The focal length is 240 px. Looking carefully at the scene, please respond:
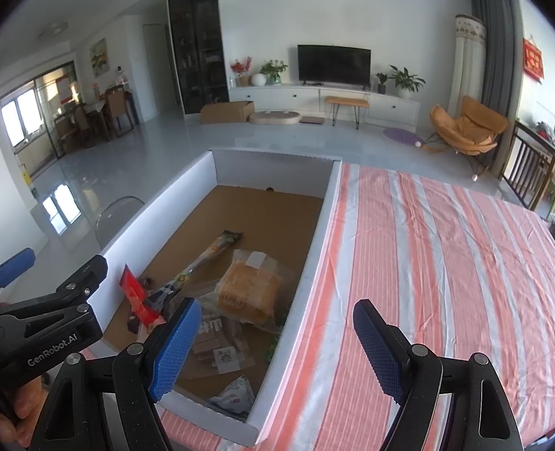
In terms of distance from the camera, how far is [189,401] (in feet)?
0.471

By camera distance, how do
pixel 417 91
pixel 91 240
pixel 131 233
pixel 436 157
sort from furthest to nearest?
pixel 417 91 > pixel 436 157 > pixel 91 240 > pixel 131 233

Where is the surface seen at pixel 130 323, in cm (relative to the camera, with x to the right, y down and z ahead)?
(-21.1, 13.8, 26.8)

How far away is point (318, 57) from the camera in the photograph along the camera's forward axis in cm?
216.4

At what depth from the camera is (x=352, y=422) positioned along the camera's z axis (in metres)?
0.179

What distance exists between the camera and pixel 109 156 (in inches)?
95.37

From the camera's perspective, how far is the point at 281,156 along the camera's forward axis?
470 millimetres

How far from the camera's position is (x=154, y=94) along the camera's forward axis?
10.807ft

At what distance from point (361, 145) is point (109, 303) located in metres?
2.110

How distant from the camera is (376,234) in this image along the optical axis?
15.74 inches

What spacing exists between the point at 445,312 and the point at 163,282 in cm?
44.3

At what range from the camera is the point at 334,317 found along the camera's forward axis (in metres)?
0.287

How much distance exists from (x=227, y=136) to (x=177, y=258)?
215.0 centimetres

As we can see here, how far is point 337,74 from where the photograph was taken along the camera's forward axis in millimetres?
2230

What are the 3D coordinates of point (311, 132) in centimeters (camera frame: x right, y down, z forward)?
(32.9, -90.9, 216.8)

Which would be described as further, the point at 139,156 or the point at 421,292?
the point at 139,156

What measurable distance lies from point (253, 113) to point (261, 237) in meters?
2.577

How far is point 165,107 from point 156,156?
219.0cm

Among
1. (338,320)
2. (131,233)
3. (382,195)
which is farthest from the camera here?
(382,195)

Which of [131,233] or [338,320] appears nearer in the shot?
[338,320]

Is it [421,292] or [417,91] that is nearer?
[421,292]

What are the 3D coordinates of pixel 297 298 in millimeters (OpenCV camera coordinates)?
(20, 72, 223)

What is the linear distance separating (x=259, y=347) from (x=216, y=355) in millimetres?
55
